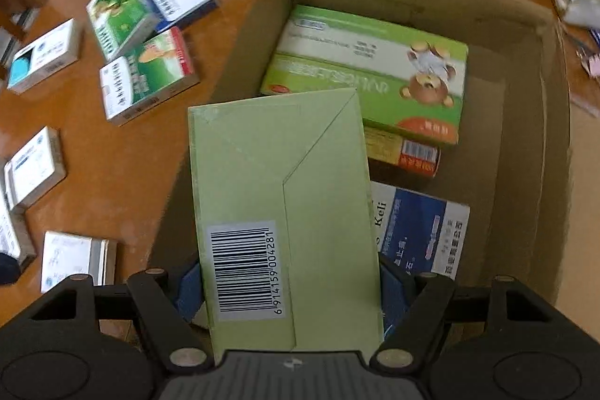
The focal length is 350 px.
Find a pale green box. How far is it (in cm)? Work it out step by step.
Position in the image: (276, 172)
Opposite edges: (197, 238), (373, 221)
Apparent size = sqrt((373 - 197)**2 + (238 - 221)**2) = 177 px
Physical size ~ 5.8 cm
Depth = focal length * physical size / apparent size = 350 * 5.8 / 177 = 11.5 cm
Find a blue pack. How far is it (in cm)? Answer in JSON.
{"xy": [422, 229], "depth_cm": 22.6}
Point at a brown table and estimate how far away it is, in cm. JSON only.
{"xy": [117, 158], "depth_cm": 31.3}
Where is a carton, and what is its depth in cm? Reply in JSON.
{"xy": [554, 135], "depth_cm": 18.4}
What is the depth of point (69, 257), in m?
0.270
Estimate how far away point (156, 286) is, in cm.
8.4
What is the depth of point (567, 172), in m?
0.159
